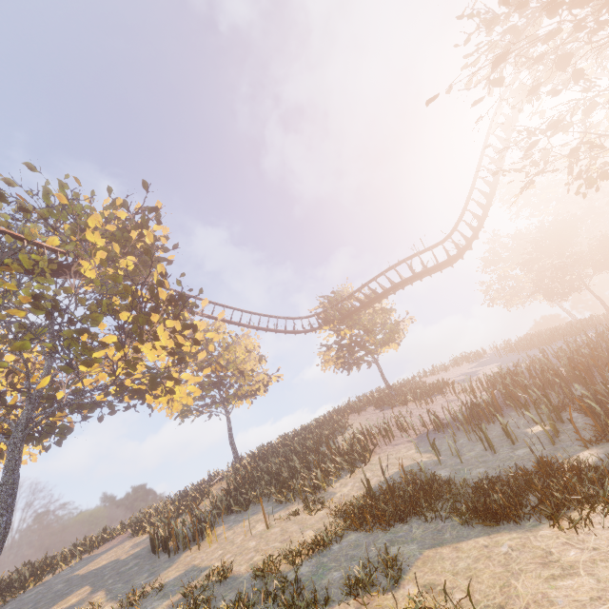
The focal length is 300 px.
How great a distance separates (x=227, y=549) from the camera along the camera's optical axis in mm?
10625

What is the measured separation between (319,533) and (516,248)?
2010 inches

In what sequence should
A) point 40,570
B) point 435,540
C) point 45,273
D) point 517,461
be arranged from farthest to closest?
point 40,570, point 45,273, point 517,461, point 435,540

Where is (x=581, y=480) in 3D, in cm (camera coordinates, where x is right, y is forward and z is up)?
(553, 607, -350)

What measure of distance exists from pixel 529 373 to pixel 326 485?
10666mm

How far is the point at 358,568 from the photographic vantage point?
5.87m

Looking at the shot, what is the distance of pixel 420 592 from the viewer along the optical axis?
4.45 metres

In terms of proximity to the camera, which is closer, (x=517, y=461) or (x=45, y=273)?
(x=517, y=461)

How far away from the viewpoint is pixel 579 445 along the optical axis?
745cm

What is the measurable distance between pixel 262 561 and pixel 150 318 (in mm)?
10058

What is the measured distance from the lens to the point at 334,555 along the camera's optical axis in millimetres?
7297

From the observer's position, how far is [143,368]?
15.0m

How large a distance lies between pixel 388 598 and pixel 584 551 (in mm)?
3041

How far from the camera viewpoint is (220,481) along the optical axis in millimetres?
24453

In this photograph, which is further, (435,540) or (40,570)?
(40,570)

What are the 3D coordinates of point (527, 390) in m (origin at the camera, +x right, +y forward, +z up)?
(8.66, 11.81, -3.34)

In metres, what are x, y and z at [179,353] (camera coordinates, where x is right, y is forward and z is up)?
(-6.76, 16.45, -2.65)

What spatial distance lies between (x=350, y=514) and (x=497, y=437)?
6.03 meters

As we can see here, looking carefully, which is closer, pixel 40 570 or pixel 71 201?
pixel 71 201

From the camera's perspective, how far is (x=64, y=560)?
19.0 m

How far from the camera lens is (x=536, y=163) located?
11.2 m

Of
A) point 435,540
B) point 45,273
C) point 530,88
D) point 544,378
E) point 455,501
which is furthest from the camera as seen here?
point 45,273

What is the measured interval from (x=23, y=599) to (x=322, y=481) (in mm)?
16050
